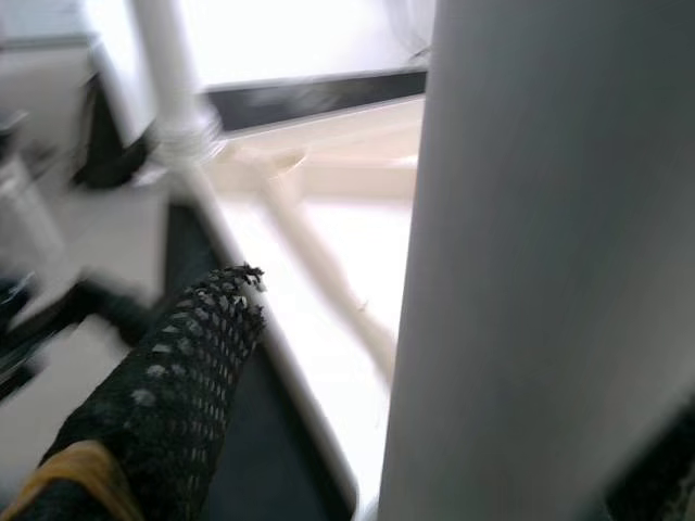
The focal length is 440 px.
pixel x=599, y=366 camera distance ... 0.051 meters
camera depth of pixel x=526, y=455 ... 0.060 meters
distance camera to pixel x=411, y=281 ... 0.057 meters
pixel x=180, y=366 observed depth ... 0.064 meters
farther of pixel x=222, y=210 and pixel x=333, y=121 ... Pixel x=333, y=121
depth of pixel x=100, y=434 ... 0.055 meters
